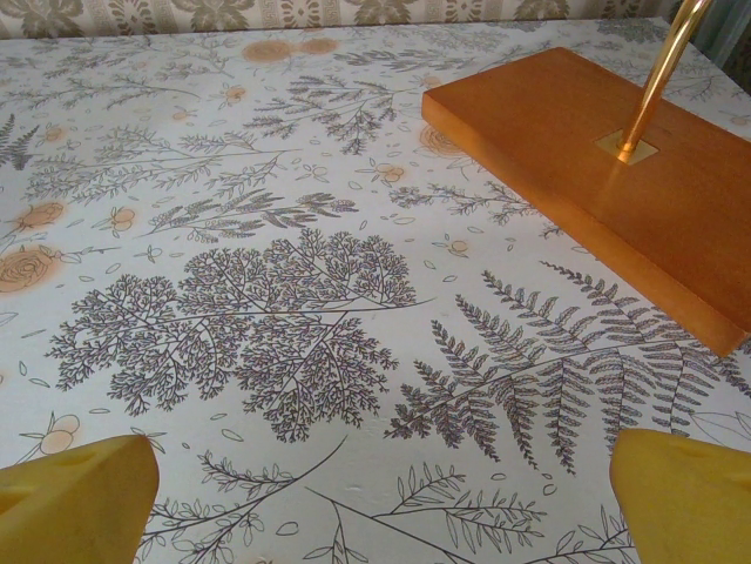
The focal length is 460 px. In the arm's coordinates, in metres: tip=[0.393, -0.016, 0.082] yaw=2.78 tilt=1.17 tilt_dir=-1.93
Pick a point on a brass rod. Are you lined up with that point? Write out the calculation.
Brass rod: at (669, 64)
Spot straight below the gripper: (386, 537)
Offset right in the picture ≈ 0.135 m
Offset up in the picture ≈ 0.175 m
Picture right, in the arm's axes = (cos(yaw), sin(yaw)) = (cos(2.78), sin(2.78)) = (-0.935, 0.354)
Picture up, in the arm's axes = (-sin(yaw), cos(yaw)) = (-0.354, -0.935)
Move = offset right × picture right + offset up × picture up = 0.135 × (-0.935, 0.354) + 0.175 × (-0.354, -0.935) = (-0.188, -0.116) m
Target = tip + move = (0.393, -0.016) + (-0.188, -0.116) = (0.205, -0.132) m
Distance to move = √((-0.188)² + (-0.116)²) = 0.221 m
Lined up (within 0.02 m)? 0.221 ≥ 0.02, so no
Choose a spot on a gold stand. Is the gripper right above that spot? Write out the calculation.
Gold stand: at (658, 202)
Spot straight below the gripper: (386, 537)
Offset right in the picture ≈ 0.135 m
Offset up in the picture ≈ 0.135 m
Picture right, in the arm's axes = (cos(yaw), sin(yaw)) = (cos(2.78), sin(2.78)) = (-0.935, 0.354)
Picture up, in the arm's axes = (-sin(yaw), cos(yaw)) = (-0.354, -0.935)
Move = offset right × picture right + offset up × picture up = 0.135 × (-0.935, 0.354) + 0.135 × (-0.354, -0.935) = (-0.174, -0.078) m
Target = tip + move = (0.393, -0.016) + (-0.174, -0.078) = (0.219, -0.094) m
Distance to move = √((-0.174)² + (-0.078)²) = 0.191 m
Lined up (within 0.02 m)? 0.191 ≥ 0.02, so no
